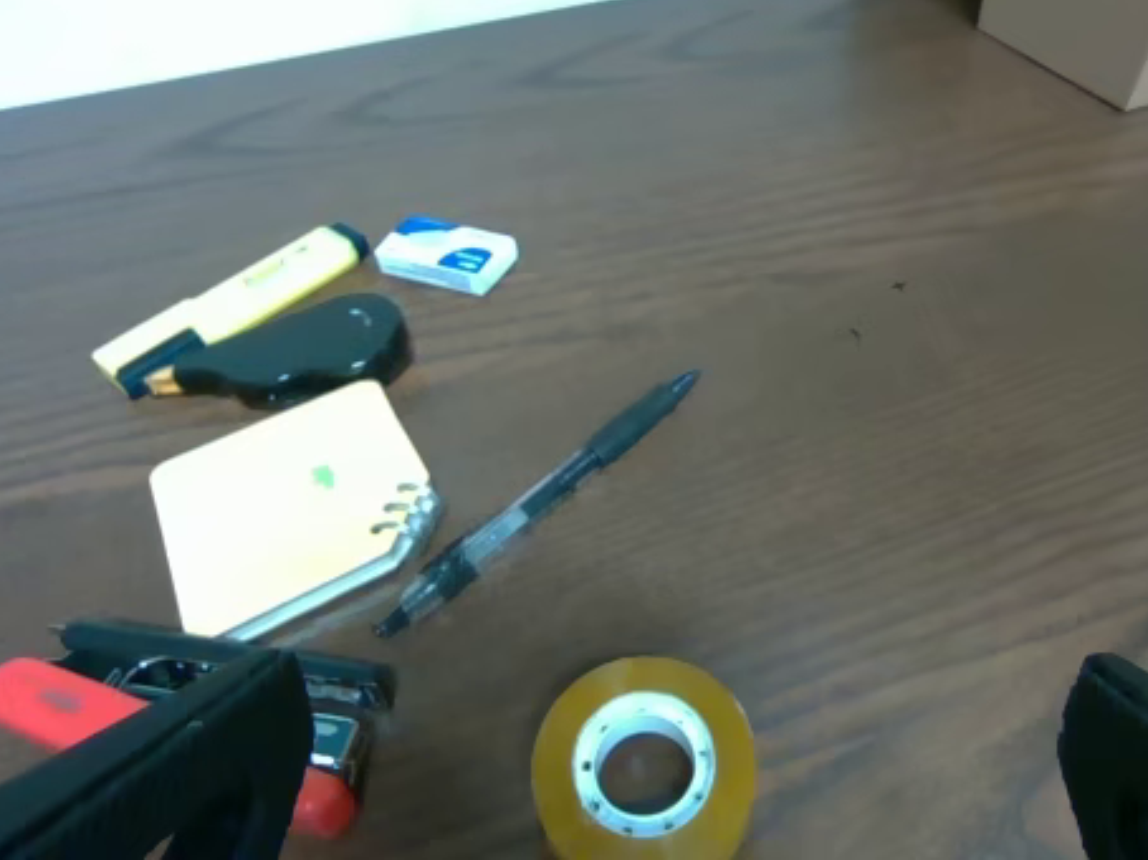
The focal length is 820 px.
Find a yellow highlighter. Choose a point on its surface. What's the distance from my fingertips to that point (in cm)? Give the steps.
Where the fingertips would meet: pixel (671, 696), depth ≈ 9.5 cm
Yellow highlighter: pixel (213, 314), depth ≈ 33.1 cm
Ahead = object depth - fingertip depth = 33.1 - 9.5 = 23.6 cm
Right of the fingertips ≈ -18.8 cm
Down from the fingertips ≈ -7.0 cm
Distance = √(ahead² + right² + down²) = √(23.6² + (-18.8)² + (-7.0)²) = 31.0 cm
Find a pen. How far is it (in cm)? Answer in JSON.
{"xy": [466, 555], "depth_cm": 25.9}
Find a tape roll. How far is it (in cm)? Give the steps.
Location: (648, 696)
Opposite edges: (532, 758), (754, 758)
Apparent size = 754 - 532 = 222 px
Real size ≈ 5.5 cm
Depth = focal length × real size / apparent size = 820 × 5.5 / 222 = 20.3 cm
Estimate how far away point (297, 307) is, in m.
0.352
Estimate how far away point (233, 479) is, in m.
0.272
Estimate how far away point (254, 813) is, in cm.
8.5
